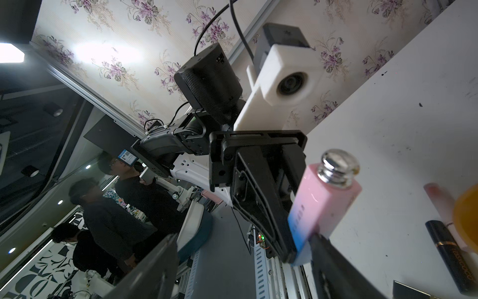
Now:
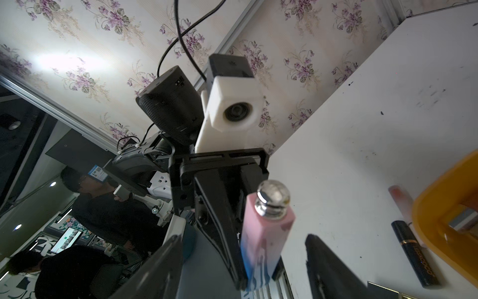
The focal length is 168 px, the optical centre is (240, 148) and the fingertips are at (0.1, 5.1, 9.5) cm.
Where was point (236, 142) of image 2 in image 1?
[277, 121]
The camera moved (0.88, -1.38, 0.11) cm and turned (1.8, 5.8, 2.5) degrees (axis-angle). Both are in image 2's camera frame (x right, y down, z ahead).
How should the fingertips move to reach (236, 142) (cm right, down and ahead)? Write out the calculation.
Same point in image 1: (277, 121)
Lens distortion: small, but non-square pixels can throw off triangulation
Estimated depth: about 16.6 cm
Right of the camera = (x - centre x) * depth / focal length = (236 - 240) * 16.6 / 168 = -0.4 cm
Down from the camera = (y - centre y) * depth / focal length = (142 - 148) * 16.6 / 168 = -0.6 cm
From the fingertips = (right, down, depth) - fingertips = (-0.4, -0.6, 16.6) - (0.1, 5.1, 9.5) = (-0.5, -5.7, 7.1) cm
Would closing now pinch that exact spot? no
